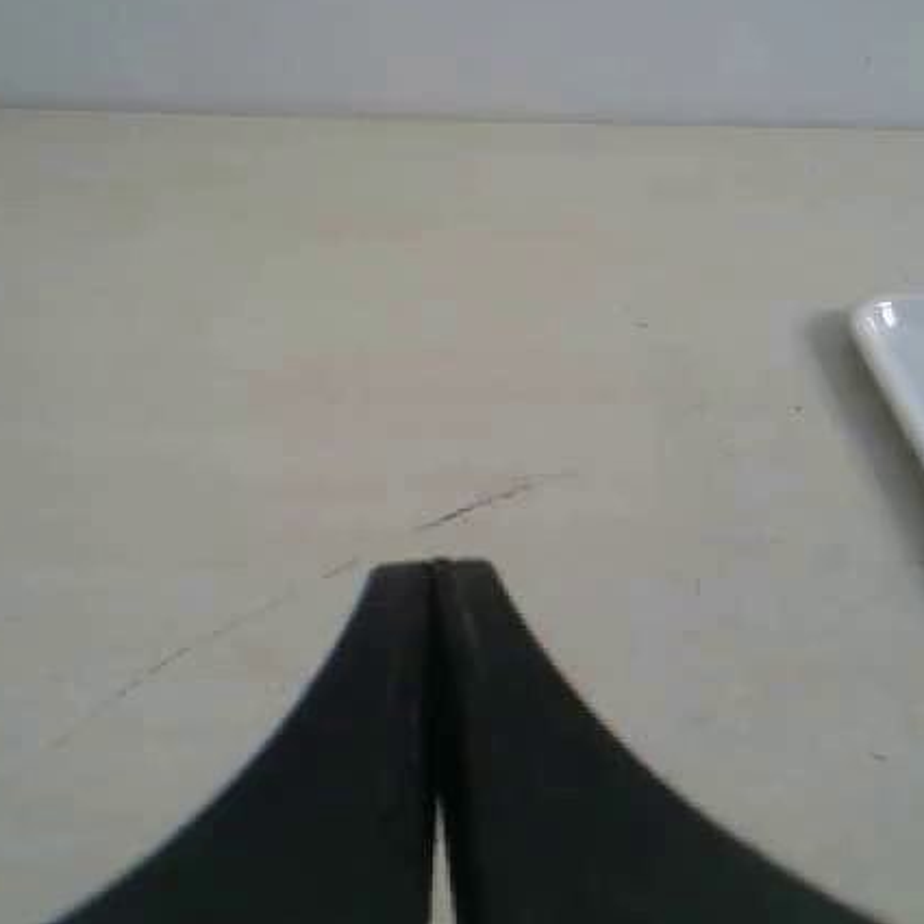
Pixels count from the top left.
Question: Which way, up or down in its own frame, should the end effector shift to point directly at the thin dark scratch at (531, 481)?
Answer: Down.

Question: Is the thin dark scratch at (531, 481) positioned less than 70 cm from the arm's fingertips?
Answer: Yes.

